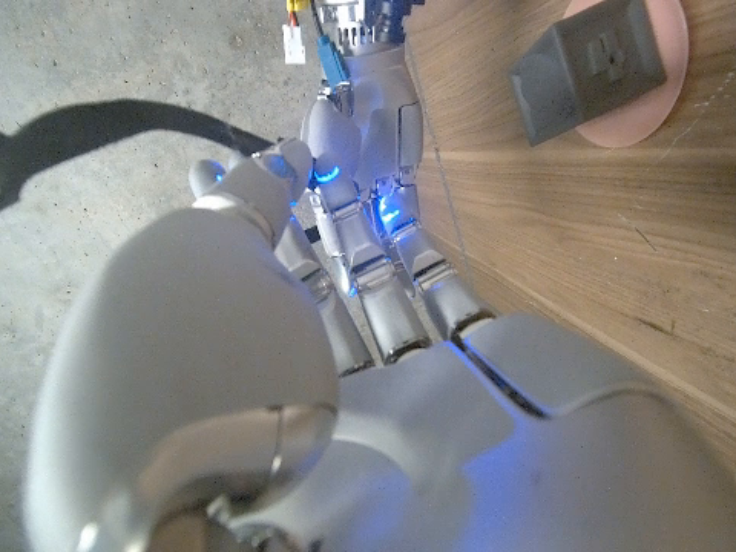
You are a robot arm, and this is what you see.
### depth of pixel (x=675, y=120)
A rough figure will do.
22cm

### Determine whether pixel (x=726, y=92) or pixel (x=669, y=204) is closer to the camera.
Pixel (x=726, y=92)

### Tell me how far into the scene pixel (x=114, y=212) sits, measured from the camera. A rough figure will do.
76cm

### Which one's further back, pixel (x=629, y=42) or pixel (x=223, y=39)?
Pixel (x=223, y=39)

### distance from camera to pixel (x=223, y=65)? A rough figure will do.
74cm

